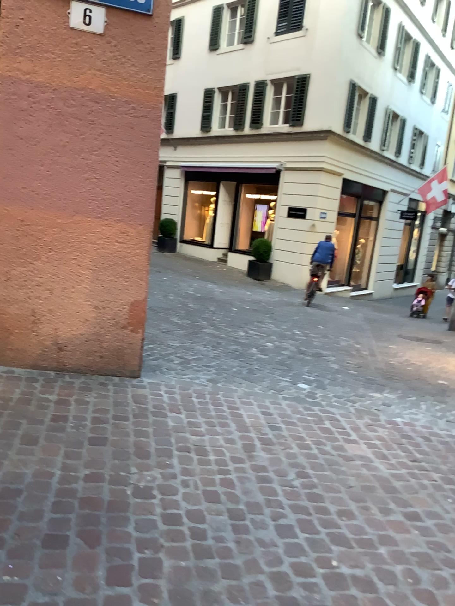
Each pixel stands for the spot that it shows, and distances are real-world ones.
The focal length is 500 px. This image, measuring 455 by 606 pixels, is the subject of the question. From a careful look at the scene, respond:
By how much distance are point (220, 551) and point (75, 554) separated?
0.52 m

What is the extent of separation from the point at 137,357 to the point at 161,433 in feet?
3.12

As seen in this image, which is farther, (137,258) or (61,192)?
(137,258)

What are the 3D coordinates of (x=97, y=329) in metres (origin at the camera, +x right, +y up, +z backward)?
(-0.87, -0.22, -3.40)

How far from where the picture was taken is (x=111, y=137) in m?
3.21

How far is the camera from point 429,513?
2371 mm

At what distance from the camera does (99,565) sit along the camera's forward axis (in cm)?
170

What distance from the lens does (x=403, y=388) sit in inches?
173

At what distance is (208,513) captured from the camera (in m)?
2.09

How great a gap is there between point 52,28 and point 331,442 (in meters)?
2.96

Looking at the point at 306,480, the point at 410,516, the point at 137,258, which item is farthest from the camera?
the point at 137,258

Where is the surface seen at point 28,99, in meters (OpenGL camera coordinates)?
(-1.19, 1.18, -3.02)

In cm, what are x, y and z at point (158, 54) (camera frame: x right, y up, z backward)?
(-42, 151, -314)

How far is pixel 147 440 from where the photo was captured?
2.61m

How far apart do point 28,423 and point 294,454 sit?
1.41 metres

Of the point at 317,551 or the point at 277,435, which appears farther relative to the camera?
the point at 277,435

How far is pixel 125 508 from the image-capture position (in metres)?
2.02

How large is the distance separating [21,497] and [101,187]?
6.44 feet

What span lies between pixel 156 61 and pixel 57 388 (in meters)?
2.12

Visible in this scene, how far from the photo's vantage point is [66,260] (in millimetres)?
3260

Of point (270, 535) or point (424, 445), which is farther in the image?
point (424, 445)

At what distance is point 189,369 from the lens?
395 centimetres

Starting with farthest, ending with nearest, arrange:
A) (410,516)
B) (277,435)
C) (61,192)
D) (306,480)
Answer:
(61,192) > (277,435) > (306,480) > (410,516)
